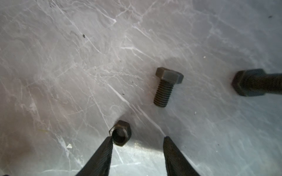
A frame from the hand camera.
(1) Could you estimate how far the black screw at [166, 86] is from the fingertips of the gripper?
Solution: ~5.6 cm
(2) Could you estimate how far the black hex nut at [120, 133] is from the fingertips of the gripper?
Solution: ~2.2 cm
